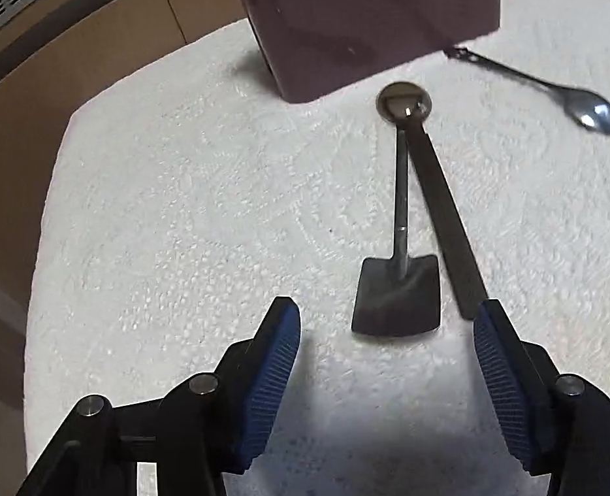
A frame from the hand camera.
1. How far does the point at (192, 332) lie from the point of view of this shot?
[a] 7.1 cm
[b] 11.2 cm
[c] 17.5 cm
[c] 17.5 cm
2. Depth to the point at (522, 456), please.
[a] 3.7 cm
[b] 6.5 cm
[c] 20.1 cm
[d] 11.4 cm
[b] 6.5 cm
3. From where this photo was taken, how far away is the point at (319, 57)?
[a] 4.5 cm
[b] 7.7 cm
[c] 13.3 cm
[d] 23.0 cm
[d] 23.0 cm
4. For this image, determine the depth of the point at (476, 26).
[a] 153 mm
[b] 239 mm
[b] 239 mm
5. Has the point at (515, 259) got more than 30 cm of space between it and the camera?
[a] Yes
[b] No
[b] No
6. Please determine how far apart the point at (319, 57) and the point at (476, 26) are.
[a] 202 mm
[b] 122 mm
[b] 122 mm
